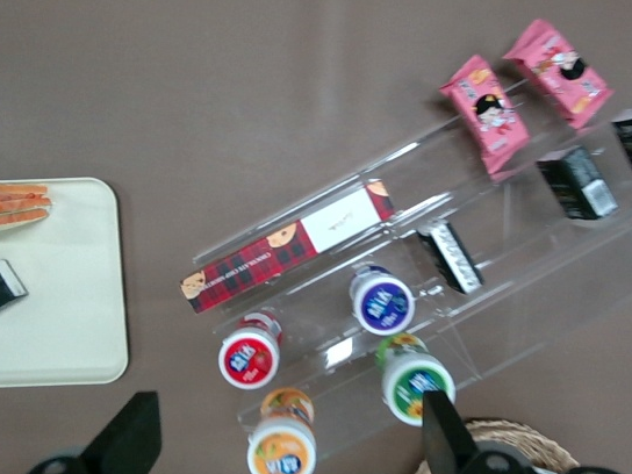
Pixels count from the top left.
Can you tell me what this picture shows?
Seen from above, small tubs, dark packets, pink snack bags and a long plaid box sit on and around a clear tiered rack, with a pale tray holding a sandwich-like item to the left and dark gripper parts at the bottom edge.
For this image, is the camera closer to the spot at pixel 259,258 or not, when compared with the spot at pixel 428,134?
Yes.
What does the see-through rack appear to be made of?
Clear plastic, probably acrylic
Could you estimate how far the green-lidded tub @ 415,383 is from the camera? No need to be exact.
0.35 meters.
